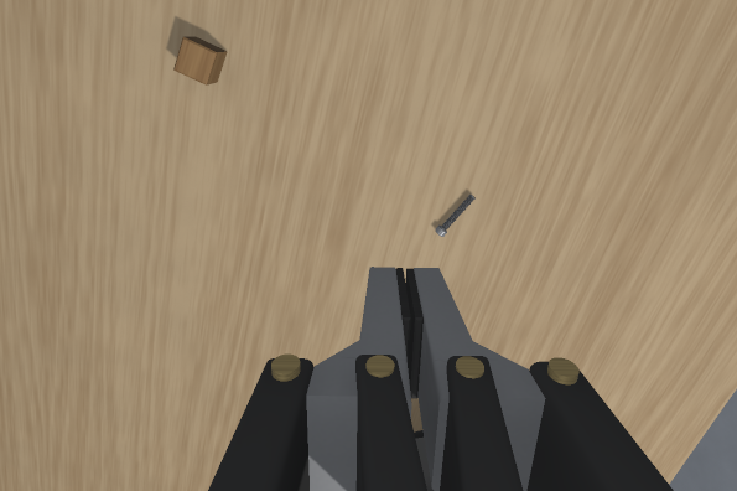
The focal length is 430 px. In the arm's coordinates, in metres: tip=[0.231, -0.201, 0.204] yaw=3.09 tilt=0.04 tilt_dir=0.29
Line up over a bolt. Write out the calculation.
Bolt: at (453, 216)
Going straight down, the gripper lands at: (390, 125)
Gap right in the image ~ 0.054 m
Gap up in the image ~ -0.072 m
Image right, in the arm's axes = (cos(yaw), sin(yaw)) = (cos(3.09), sin(3.09)) = (-0.999, 0.052)
Image up, in the arm's axes = (-sin(yaw), cos(yaw)) = (-0.052, -0.999)
Move = gap right * image right + gap up * image up = 0.054 * (-0.999, 0.052) + (-0.072) * (-0.052, -0.999) = (-0.050, 0.075) m
Target = tip + move = (0.231, -0.201) + (-0.050, 0.075) = (0.181, -0.126) m
Length of the move = sqrt((-0.050)**2 + 0.075**2) = 0.090 m
Lined up to begin with (within 0.02 m)? 0.090 >= 0.02, so no
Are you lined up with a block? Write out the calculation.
Block: at (200, 60)
Going straight down, the gripper lands at: (390, 125)
Gap right in the image ~ -0.135 m
Gap up in the image ~ 0.046 m
Image right, in the arm's axes = (cos(yaw), sin(yaw)) = (cos(3.09), sin(3.09)) = (-0.999, 0.052)
Image up, in the arm's axes = (-sin(yaw), cos(yaw)) = (-0.052, -0.999)
Move = gap right * image right + gap up * image up = -0.135 * (-0.999, 0.052) + 0.046 * (-0.052, -0.999) = (0.132, -0.053) m
Target = tip + move = (0.231, -0.201) + (0.132, -0.053) = (0.363, -0.254) m
Length of the move = sqrt(0.132**2 + (-0.053)**2) = 0.142 m
Lined up (within 0.02 m)? 0.142 >= 0.02, so no
